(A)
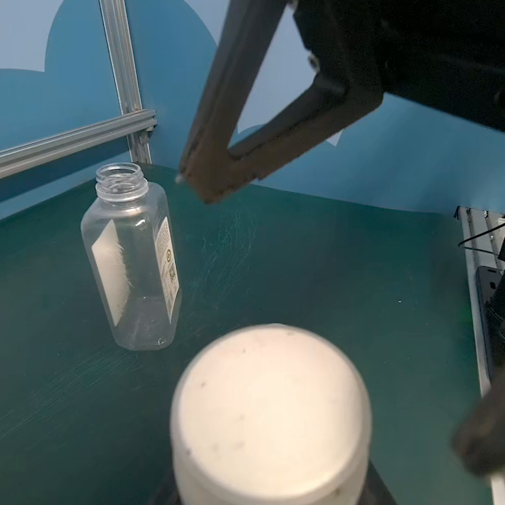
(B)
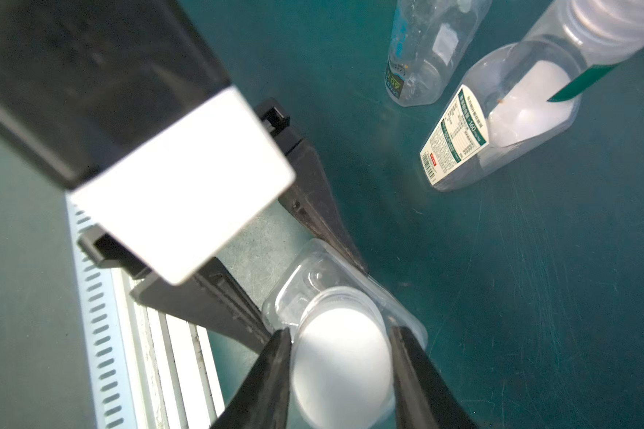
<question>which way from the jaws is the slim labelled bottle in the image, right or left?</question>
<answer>right</answer>
